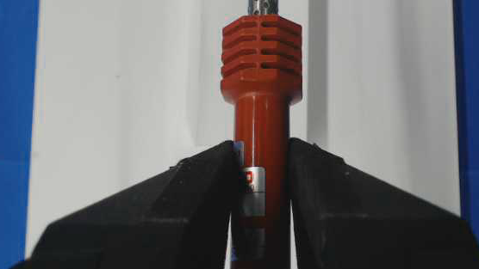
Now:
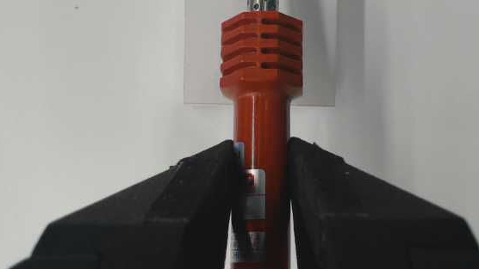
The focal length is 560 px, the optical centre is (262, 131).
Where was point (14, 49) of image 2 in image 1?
[71, 107]
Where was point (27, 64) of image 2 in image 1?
[80, 119]
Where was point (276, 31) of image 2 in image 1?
moved
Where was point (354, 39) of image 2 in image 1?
[323, 105]
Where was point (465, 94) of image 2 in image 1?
[406, 146]
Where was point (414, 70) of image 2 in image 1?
[368, 129]
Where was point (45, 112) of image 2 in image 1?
[92, 154]
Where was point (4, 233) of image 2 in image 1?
hidden
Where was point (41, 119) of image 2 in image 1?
[89, 160]
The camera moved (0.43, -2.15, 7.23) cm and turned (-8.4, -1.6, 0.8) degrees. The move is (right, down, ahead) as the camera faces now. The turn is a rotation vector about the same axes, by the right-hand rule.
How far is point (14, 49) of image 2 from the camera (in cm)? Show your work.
Same point in image 1: (71, 107)
Lens distortion: small
Corrected for the turn = (71, 107) rotated by (8.4, 1.6, -0.8) degrees = (84, 27)
Disparity in x = 84 - 14 = 70 px
Pixels from centre = 84 - 262 = -178 px
Depth = (focal length * move right - pixels from centre * move ahead) / disparity = (560 * 0.43 - (-178) * 7.23) / 70 = (240.8 - (-1286.94)) / 70 = 1527.74 / 70 = 21.8 cm
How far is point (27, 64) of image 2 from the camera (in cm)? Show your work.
Same point in image 1: (80, 119)
Lens distortion: small
Corrected for the turn = (80, 119) rotated by (8.4, 1.6, -0.8) degrees = (94, 39)
Disparity in x = 94 - 27 = 67 px
Pixels from centre = 94 - 262 = -168 px
Depth = (focal length * move right - pixels from centre * move ahead) / disparity = (560 * 0.43 - (-168) * 7.23) / 67 = (240.8 - (-1214.64)) / 67 = 1455.44 / 67 = 21.7 cm
